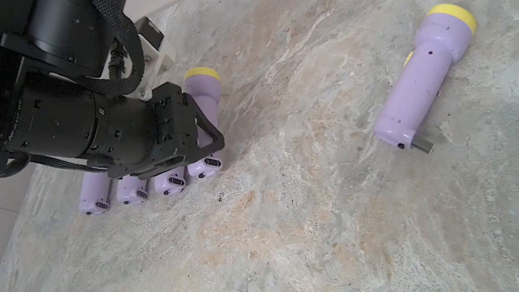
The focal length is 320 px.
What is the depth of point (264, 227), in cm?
36.2
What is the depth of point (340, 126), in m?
0.359
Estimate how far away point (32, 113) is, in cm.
22.6
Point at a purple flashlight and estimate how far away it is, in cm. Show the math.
Pixel: (449, 26)
Edges: (400, 147), (451, 4)
Size in pixels = √((451 - 400)² + (147 - 4)²) = 152 px
Real size ≈ 12.9 cm
Distance = focal length × real size / size in pixels = 320 × 12.9 / 152 = 27.2 cm
